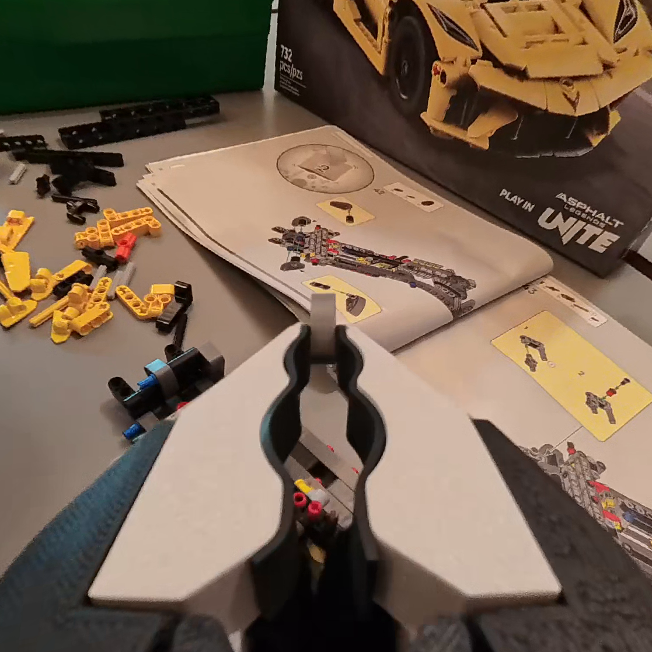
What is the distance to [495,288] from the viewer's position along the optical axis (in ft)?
1.012

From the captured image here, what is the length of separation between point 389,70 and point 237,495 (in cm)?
42.6

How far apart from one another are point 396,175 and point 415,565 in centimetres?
40.7

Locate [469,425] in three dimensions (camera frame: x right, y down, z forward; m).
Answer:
(0.029, 0.020, 0.092)

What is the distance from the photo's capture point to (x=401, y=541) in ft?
0.221

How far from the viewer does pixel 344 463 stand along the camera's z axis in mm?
213

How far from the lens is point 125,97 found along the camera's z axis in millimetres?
475

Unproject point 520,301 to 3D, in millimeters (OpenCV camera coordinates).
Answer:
(132, -14, 320)

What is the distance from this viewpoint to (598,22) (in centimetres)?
30.3

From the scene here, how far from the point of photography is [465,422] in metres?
0.093

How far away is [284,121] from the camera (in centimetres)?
48.8

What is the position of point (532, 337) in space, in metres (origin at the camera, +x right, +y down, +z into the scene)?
(0.131, 0.009, 0.295)

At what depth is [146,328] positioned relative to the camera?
27.6 cm

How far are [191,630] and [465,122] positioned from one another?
406mm

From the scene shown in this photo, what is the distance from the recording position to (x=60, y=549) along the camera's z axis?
0.067 meters
